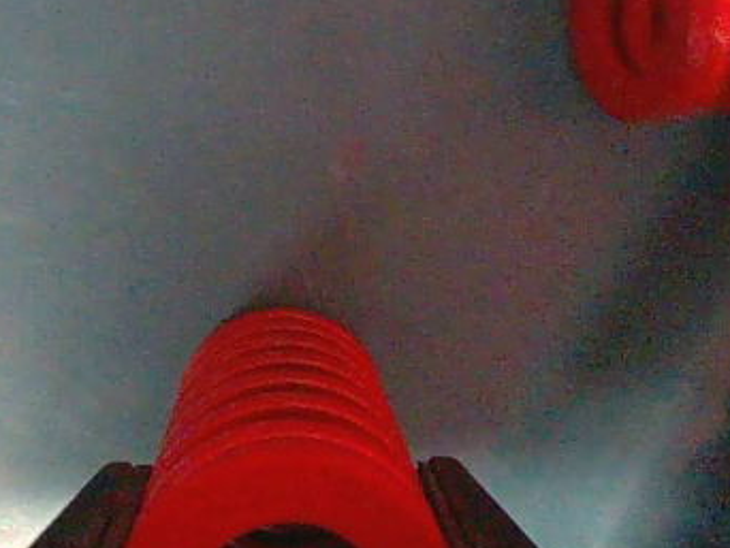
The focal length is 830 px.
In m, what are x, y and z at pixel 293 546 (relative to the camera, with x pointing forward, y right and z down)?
(0.092, -0.008, 0.030)

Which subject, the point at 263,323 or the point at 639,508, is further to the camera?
the point at 639,508

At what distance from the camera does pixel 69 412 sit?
0.380 feet

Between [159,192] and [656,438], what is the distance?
8.6 cm

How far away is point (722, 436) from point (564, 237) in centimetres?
3.9

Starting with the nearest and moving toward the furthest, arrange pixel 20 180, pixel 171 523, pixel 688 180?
pixel 171 523 < pixel 20 180 < pixel 688 180

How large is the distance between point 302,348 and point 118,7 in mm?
54

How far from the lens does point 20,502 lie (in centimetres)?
11.6

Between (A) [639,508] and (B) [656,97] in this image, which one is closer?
(B) [656,97]

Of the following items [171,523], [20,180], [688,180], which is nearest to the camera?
[171,523]

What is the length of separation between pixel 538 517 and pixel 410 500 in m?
0.067

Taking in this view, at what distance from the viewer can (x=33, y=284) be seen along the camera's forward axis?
0.112 meters

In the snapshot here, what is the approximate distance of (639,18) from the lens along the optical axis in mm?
111

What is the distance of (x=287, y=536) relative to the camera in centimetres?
9.4

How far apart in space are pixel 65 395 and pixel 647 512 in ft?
0.299

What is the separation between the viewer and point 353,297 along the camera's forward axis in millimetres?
124

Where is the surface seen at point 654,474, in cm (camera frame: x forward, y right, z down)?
(13.7, 4.5, 3.1)

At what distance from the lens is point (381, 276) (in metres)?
0.124

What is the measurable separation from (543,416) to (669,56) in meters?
0.057

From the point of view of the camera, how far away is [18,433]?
11.5cm

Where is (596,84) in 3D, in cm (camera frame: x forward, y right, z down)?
(12.3, 3.3, -2.8)

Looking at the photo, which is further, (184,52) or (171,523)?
(184,52)

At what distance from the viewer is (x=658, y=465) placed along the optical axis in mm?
137
